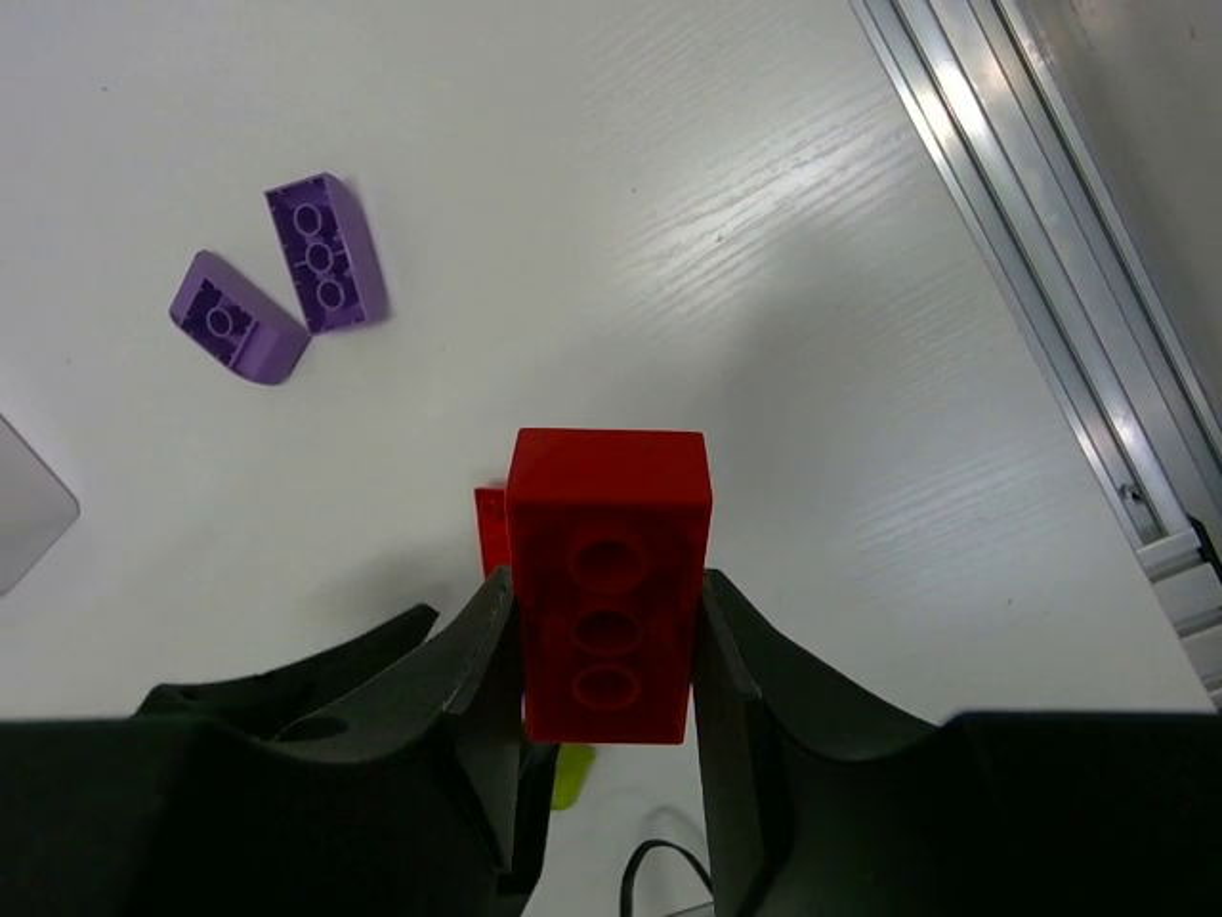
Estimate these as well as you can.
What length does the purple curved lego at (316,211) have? 6.4 centimetres.
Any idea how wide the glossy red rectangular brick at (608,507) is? 3.1 centimetres.
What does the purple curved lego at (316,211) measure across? 3.7 centimetres.
